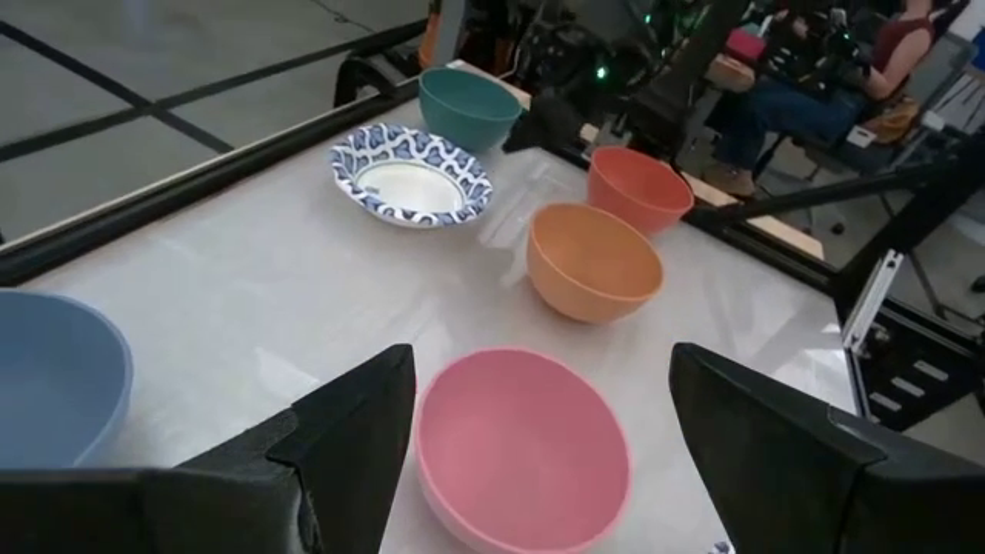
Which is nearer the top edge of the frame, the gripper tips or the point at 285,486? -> The gripper tips
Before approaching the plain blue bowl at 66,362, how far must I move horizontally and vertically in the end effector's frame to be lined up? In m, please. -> Left by 0.279 m, down by 0.097 m
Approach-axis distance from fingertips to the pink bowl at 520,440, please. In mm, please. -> 210 mm
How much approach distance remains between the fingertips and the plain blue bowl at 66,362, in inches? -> 6.9 in
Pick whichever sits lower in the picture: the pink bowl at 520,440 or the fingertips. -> The pink bowl at 520,440
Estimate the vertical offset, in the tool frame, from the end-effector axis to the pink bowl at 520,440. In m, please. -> Down by 0.182 m
